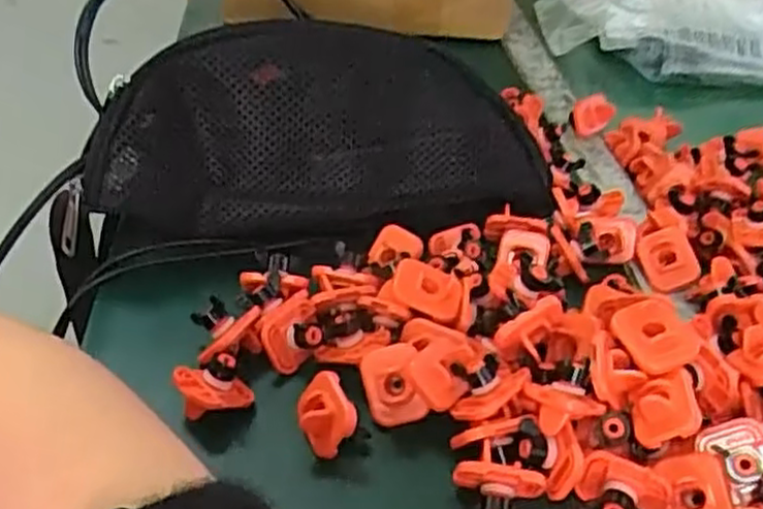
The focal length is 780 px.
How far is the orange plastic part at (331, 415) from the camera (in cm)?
33.6
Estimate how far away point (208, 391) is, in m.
0.336
